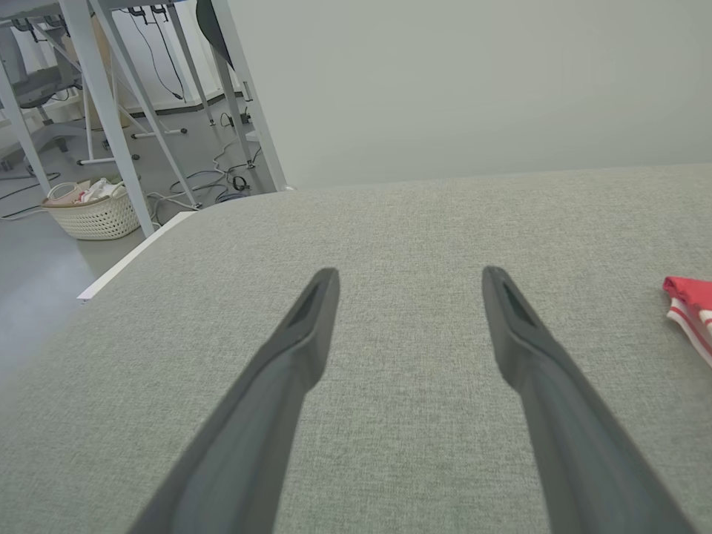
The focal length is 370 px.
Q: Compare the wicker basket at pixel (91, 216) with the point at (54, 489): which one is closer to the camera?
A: The point at (54, 489) is closer.
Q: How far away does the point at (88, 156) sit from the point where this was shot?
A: About 241.7 centimeters.
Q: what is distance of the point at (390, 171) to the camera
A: It's roughly 71.3 centimeters from the lens.
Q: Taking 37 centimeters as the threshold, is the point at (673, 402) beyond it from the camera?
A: No
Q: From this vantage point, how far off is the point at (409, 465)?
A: I'd estimate 18.4 centimeters.
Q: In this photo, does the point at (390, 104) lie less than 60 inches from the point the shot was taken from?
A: Yes
